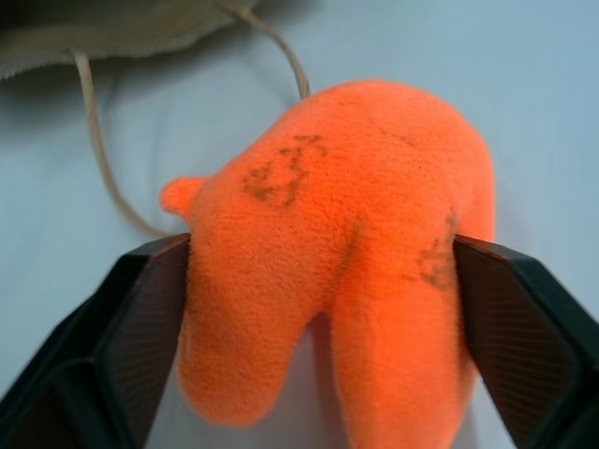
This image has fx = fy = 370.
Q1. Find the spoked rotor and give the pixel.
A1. I can't find the spoked rotor in this picture.

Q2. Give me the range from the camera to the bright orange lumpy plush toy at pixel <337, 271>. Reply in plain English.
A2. The depth is 82 mm.

